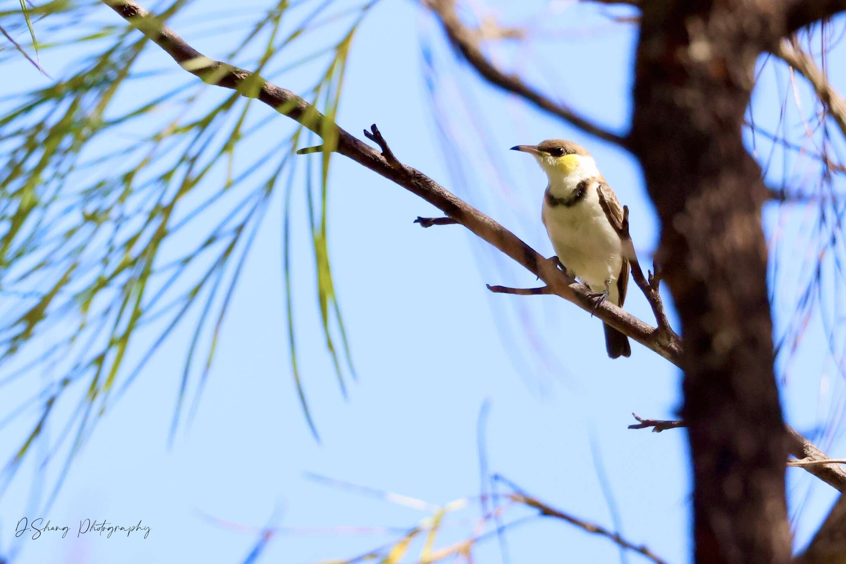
range to pixel x=724, y=464 (millimeters):
375
range to the bird at x=584, y=227 (millimeters):
787
range to pixel x=783, y=0 (millimeters):
385
range to pixel x=700, y=51 (millimeters):
383
range to pixel x=733, y=253 (millimeters):
380
distance from pixel x=733, y=253 to the bird at x=584, y=227 (millimeters):
408
